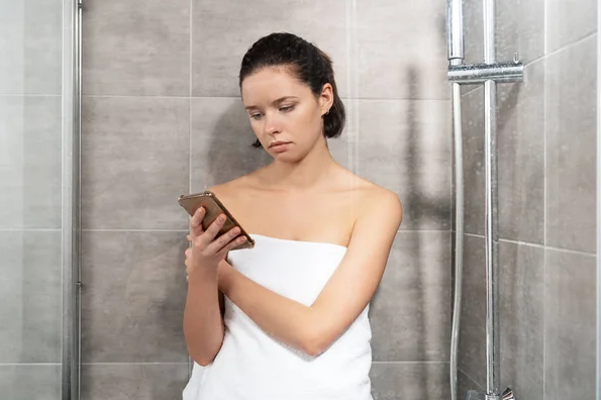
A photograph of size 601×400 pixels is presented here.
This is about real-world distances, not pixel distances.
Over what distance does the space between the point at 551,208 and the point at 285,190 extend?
38cm

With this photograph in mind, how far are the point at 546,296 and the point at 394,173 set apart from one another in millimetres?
280

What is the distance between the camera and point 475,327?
86 cm

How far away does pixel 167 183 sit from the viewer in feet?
2.79

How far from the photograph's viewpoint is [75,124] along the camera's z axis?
2.81 feet

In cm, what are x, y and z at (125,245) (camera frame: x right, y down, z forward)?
(-26, 7, 85)

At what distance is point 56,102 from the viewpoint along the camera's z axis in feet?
2.92

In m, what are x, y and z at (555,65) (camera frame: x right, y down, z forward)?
(0.36, -0.19, 0.80)

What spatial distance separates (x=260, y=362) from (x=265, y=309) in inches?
2.9

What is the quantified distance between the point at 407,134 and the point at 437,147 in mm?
51

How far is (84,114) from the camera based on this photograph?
86 centimetres

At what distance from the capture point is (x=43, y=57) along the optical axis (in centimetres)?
90

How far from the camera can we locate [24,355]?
2.99 feet

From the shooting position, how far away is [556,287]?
80cm

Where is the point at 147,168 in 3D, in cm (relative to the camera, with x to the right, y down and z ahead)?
(-23, -5, 85)

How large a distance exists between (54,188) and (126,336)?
259 millimetres

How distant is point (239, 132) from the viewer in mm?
838

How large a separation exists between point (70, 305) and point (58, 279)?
0.17 feet
